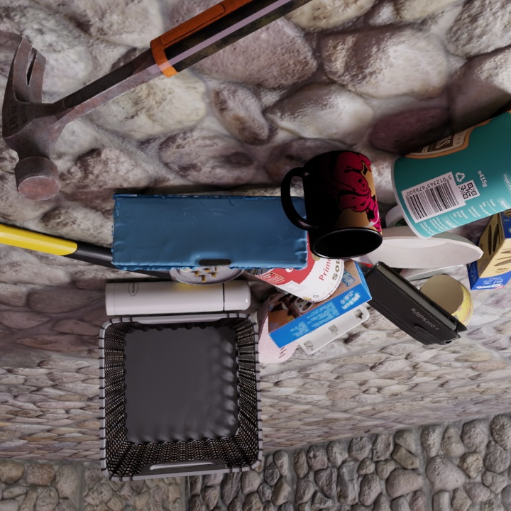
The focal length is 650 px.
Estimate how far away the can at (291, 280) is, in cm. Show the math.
Edges: (249, 272), (344, 265)
Actual size ≈ 12.8 cm
Size in pixels = sqrt((344 - 249)^2 + (272 - 265)^2) = 95 px
Depth = focal length * actual size / size in pixels = 650 * 12.8 / 95 = 87.6 cm
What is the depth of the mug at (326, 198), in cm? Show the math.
Edges: (332, 151), (332, 258)
Actual size ≈ 12.2 cm
Size in pixels = 258 - 151 = 107 px
Depth = focal length * actual size / size in pixels = 650 * 12.2 / 107 = 74.1 cm
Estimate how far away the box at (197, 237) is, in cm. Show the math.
Edges: (112, 232), (306, 234)
Actual size ≈ 22.8 cm
Size in pixels = sqrt((306 - 112)^2 + (234 - 232)^2) = 194 px
Depth = focal length * actual size / size in pixels = 650 * 22.8 / 194 = 76.4 cm
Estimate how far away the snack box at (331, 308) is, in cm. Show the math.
Edges: (273, 342), (363, 272)
Actual size ≈ 16.4 cm
Size in pixels = sqrt((363 - 273)^2 + (342 - 272)^2) = 114 px
Depth = focal length * actual size / size in pixels = 650 * 16.4 / 114 = 93.5 cm
